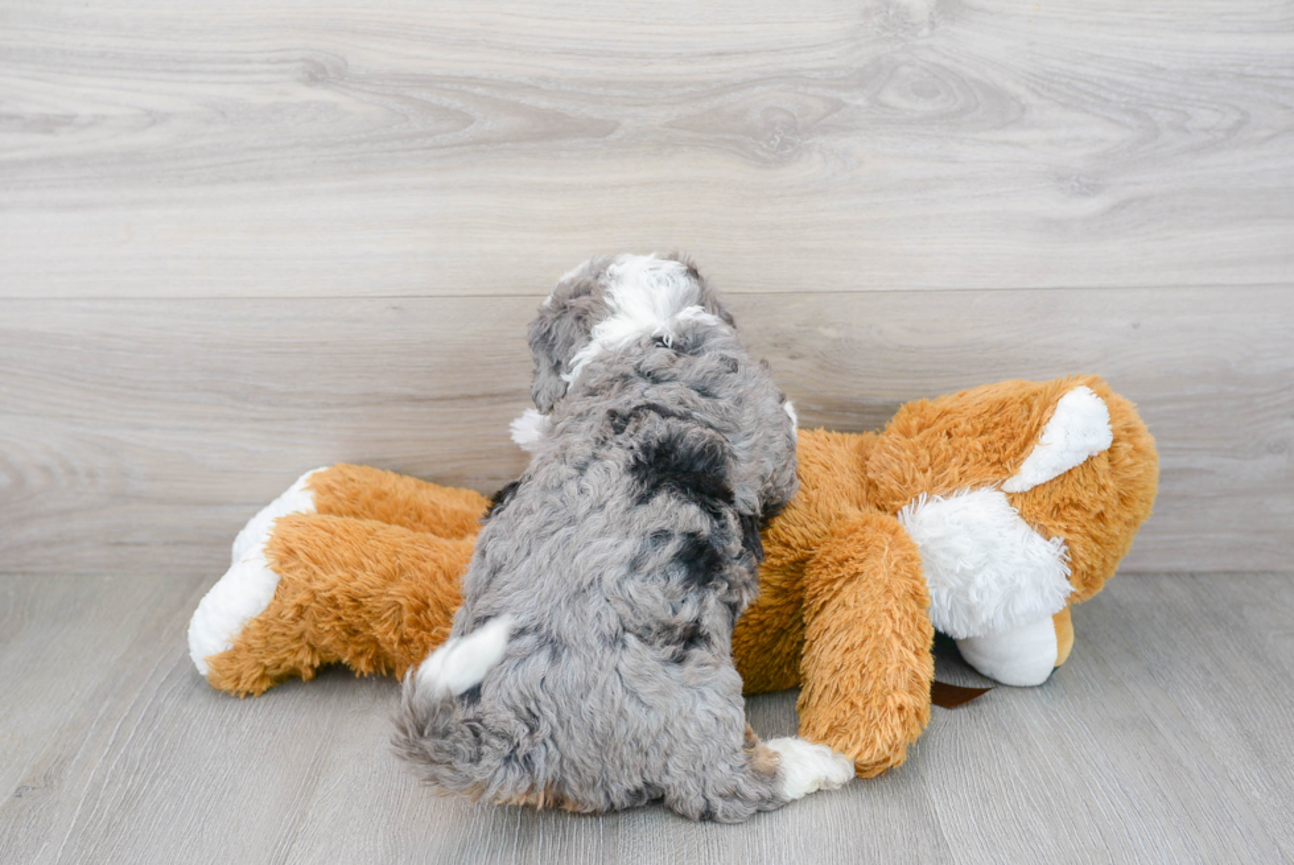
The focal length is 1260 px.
<question>How far from the camera would you say the gray curly puppy at (619, 569) is? Roughly is fine.</question>
<answer>66 centimeters</answer>
<question>So how far away from us is the orange plush toy at (829, 561) in this picture? Roughly is fine.</question>
<answer>77 centimeters</answer>
<question>In this picture, how far from the camera is point (917, 501)? Roughly is fine.</question>
<answer>79 centimeters</answer>
<question>From where this photo was taken, how far away is point (848, 683)? Roughly is fine.</question>
<answer>73 centimeters</answer>
<question>How long would a straight line from the orange plush toy at (829, 561) to the gray curly puppy at (619, 569) be? Roughly is fine.</question>
<answer>16 centimeters</answer>
